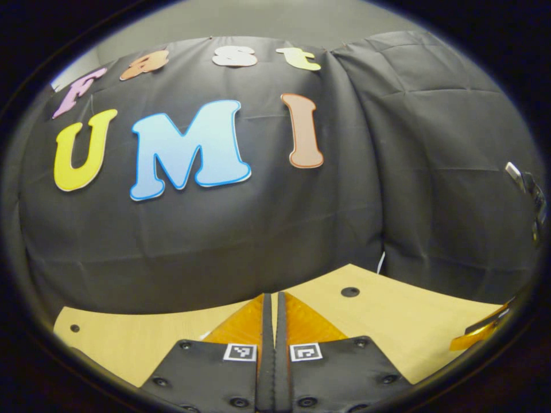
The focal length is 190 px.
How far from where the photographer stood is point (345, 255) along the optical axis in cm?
76.2

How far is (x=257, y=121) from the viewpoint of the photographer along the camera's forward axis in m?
0.654

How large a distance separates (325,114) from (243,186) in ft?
2.004

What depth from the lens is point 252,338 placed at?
0.232 ft

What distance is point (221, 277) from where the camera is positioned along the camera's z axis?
1.802 ft

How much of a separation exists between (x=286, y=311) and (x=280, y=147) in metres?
0.670

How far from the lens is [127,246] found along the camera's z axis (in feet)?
1.414

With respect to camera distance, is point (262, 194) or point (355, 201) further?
point (355, 201)

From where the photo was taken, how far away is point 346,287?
482 mm

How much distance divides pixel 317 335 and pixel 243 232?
21.29 inches

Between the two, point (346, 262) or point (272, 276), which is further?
point (346, 262)

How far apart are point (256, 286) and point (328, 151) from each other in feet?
2.310

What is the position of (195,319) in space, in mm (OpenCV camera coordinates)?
(-214, 342, 367)

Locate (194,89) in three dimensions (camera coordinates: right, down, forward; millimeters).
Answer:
(-334, -557, 562)

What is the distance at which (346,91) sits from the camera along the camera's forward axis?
772 millimetres

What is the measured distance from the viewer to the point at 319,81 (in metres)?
0.844

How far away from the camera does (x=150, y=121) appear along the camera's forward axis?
0.491 meters

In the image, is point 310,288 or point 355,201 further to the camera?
point 355,201

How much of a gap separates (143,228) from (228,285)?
35.4 cm

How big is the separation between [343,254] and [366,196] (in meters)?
0.327

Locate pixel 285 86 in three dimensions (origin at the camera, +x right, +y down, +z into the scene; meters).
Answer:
(0.053, -0.685, 0.734)
